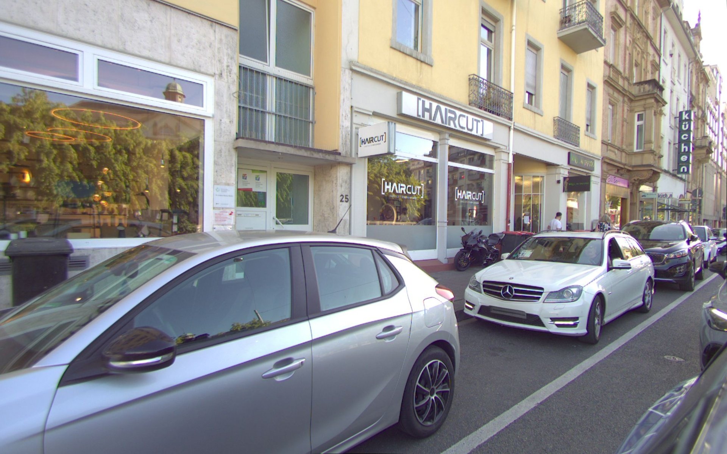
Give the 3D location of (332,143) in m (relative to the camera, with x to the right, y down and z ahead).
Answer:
(-0.54, -1.58, 7.80)

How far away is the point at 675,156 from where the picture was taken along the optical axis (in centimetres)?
2904

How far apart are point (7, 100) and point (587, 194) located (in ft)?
67.2

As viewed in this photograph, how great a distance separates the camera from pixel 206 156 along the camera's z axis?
6005mm

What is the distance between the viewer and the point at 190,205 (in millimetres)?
7096

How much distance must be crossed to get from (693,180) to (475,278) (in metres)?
41.6

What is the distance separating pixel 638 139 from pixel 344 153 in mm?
21269

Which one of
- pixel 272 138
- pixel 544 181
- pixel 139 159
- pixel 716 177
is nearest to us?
pixel 272 138

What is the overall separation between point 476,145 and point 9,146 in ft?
51.1

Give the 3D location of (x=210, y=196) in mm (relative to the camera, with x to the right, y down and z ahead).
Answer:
(-2377, -402, 6042)

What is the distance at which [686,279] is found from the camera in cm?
862

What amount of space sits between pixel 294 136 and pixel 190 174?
2.23 metres

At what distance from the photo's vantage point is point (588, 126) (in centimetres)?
1783

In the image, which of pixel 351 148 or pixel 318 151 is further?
pixel 351 148

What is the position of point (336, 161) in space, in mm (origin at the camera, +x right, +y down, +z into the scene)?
(-446, -1210, 7746)

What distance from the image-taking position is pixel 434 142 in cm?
1025

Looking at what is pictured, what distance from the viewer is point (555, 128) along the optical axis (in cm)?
1449

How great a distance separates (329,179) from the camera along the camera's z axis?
26.0ft

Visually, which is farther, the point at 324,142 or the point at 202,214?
the point at 324,142

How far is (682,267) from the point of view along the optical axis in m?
8.71

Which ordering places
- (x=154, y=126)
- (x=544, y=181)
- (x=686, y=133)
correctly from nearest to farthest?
(x=154, y=126) → (x=544, y=181) → (x=686, y=133)

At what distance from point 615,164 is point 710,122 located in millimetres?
33468

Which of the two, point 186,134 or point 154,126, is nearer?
point 186,134
